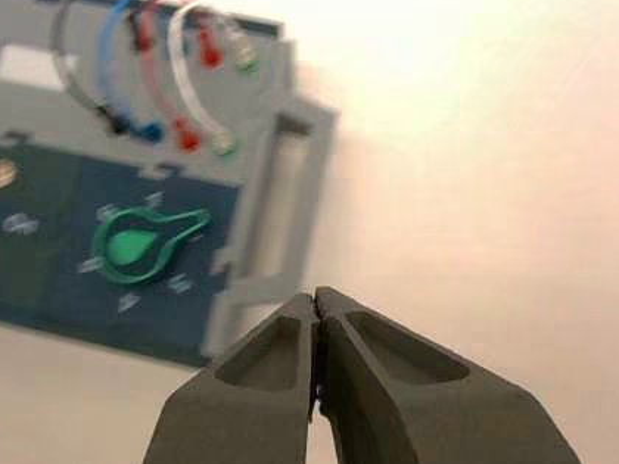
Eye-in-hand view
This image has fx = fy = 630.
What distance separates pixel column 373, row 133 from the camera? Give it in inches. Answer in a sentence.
Seen from the camera, pixel column 373, row 133 lies at a depth of 18.3in.
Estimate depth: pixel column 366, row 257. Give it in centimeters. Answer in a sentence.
The z-distance from the camera to pixel column 366, row 257 is 44.8cm.
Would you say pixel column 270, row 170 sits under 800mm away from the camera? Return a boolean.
true
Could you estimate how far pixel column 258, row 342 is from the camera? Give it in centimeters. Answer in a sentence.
From where the picture was taken, pixel column 258, row 342 is about 10.4cm away.
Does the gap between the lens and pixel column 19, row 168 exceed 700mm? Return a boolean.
false
